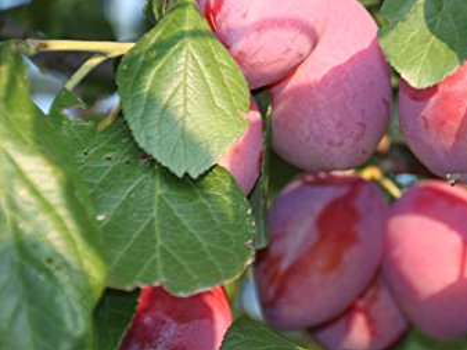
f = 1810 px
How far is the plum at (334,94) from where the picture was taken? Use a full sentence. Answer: The camera depth at the plum at (334,94) is 501 millimetres.
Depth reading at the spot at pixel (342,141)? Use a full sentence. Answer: From where the picture was taken, the spot at pixel (342,141) is about 506 millimetres away.
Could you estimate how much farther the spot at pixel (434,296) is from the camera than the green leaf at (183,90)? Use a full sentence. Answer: Measured from the camera, the spot at pixel (434,296) sits behind the green leaf at (183,90) by 138 millimetres.
